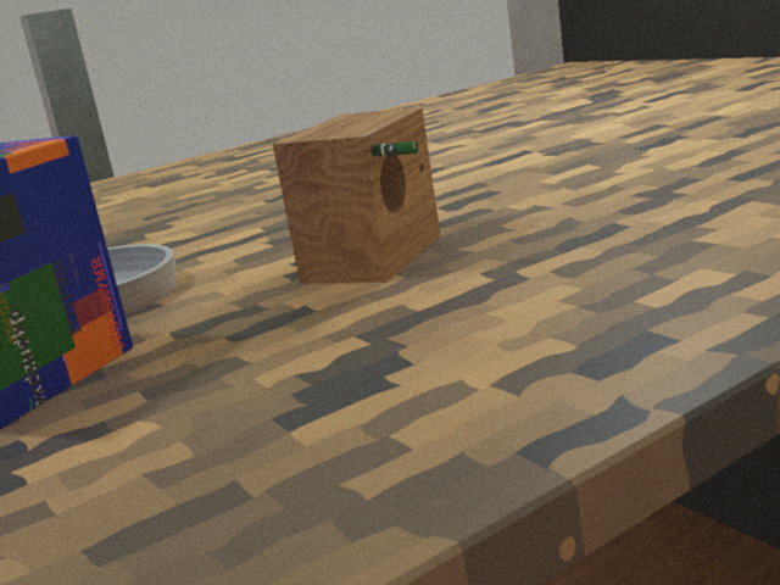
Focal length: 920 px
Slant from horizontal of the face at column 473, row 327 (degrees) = 0
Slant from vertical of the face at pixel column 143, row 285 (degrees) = 4
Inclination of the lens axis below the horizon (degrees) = 19
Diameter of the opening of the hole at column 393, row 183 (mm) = 33
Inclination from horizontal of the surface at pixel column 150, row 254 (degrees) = 86
